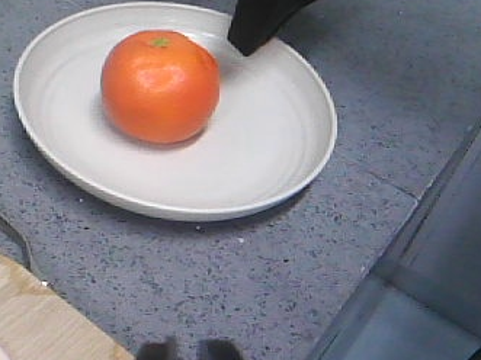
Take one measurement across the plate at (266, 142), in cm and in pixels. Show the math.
Physical size ≈ 19.4 cm
Edge pixels: (15, 94), (336, 129)
Apparent size = √((336 - 15)² + (129 - 94)²) = 323 px
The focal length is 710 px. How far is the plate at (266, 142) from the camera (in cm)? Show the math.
Depth = focal length × physical size / apparent size = 710 × 19.4 / 323 = 42.6 cm
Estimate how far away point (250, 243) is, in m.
0.397
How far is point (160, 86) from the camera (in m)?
0.394
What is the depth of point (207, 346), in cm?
12.1
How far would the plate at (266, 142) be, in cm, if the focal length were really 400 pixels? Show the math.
Depth = focal length × physical size / apparent size = 400 × 19.4 / 323 = 24.0 cm
